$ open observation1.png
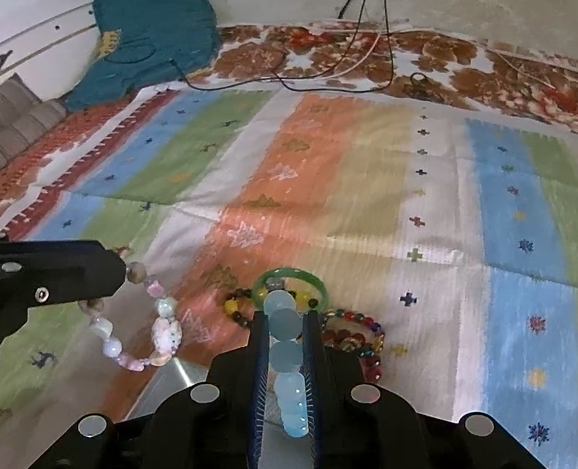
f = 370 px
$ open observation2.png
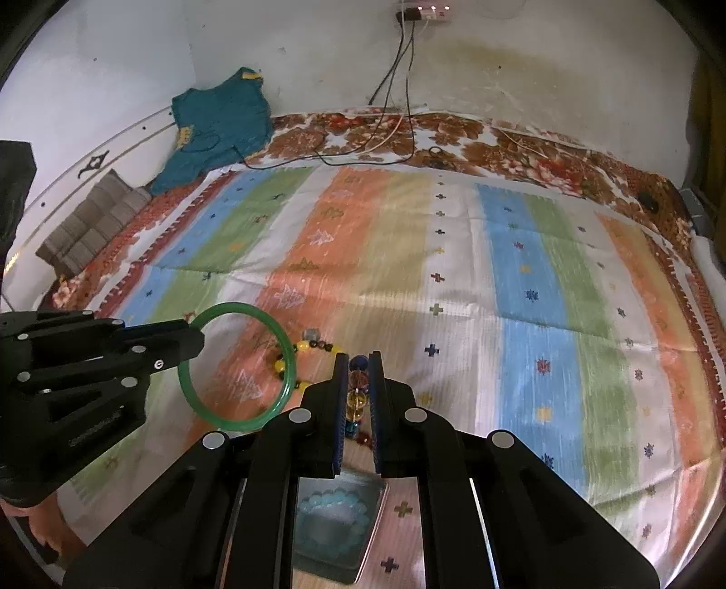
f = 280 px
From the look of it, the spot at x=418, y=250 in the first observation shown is 38 cm from the camera.
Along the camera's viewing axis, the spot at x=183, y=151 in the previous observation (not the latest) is 57 cm out.
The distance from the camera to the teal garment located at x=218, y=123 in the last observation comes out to 74 cm.
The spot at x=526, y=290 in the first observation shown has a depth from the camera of 33 cm.
